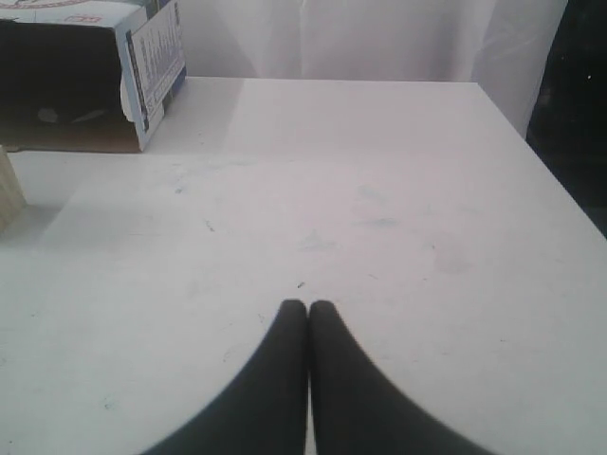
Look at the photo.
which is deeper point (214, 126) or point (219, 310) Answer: point (214, 126)
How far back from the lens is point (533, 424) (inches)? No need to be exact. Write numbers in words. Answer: nine inches
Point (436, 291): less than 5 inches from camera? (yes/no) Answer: no
